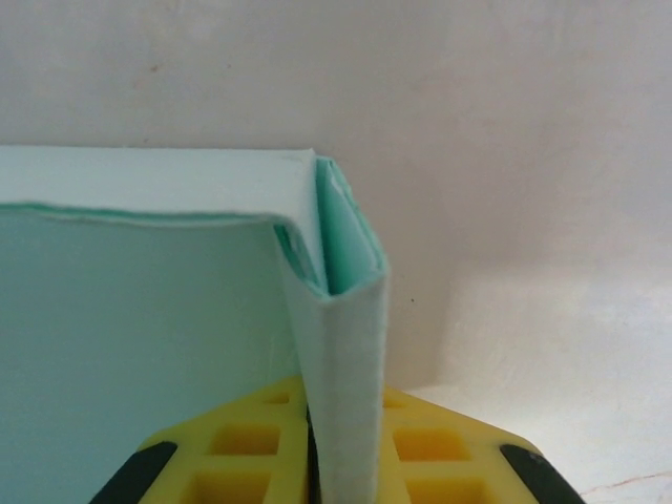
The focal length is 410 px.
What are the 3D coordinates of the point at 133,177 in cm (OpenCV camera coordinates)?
(-3.2, -1.2, 6.5)

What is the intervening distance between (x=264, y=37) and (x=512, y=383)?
87 mm

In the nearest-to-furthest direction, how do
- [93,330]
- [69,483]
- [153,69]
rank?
[153,69] < [93,330] < [69,483]

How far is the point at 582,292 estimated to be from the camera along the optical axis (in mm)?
83

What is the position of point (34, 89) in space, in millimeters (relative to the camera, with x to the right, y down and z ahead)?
(-47, -26, 64)

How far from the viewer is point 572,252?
0.079m

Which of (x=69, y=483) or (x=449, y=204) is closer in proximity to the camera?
(x=449, y=204)

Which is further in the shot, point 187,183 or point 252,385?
point 252,385

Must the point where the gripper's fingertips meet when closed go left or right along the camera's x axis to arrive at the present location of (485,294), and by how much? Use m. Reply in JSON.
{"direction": "right", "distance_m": 0.029}

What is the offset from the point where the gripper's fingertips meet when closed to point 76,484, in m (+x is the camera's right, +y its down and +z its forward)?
(-0.068, 0.027, 0.012)

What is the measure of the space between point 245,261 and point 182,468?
0.035 metres

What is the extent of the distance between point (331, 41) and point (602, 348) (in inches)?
3.30

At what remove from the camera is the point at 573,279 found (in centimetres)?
8.2

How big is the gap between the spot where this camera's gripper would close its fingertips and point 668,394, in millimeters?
77

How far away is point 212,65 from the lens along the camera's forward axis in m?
0.063

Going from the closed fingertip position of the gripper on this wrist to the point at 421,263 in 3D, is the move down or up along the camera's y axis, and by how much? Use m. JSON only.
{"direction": "up", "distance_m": 0.032}

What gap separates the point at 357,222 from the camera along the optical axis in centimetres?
6.3

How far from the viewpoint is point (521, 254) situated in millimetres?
79

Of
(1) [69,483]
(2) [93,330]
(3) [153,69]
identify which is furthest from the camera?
(1) [69,483]

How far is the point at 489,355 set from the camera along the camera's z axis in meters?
0.090

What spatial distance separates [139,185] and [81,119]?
0.015 meters

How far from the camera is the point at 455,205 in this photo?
2.92 inches

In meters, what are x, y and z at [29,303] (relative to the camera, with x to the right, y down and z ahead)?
(-0.060, 0.010, 0.081)

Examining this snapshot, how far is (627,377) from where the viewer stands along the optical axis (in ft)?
0.307

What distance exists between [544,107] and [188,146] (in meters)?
0.059

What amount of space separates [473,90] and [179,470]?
7.2 cm

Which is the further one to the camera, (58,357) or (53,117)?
(58,357)
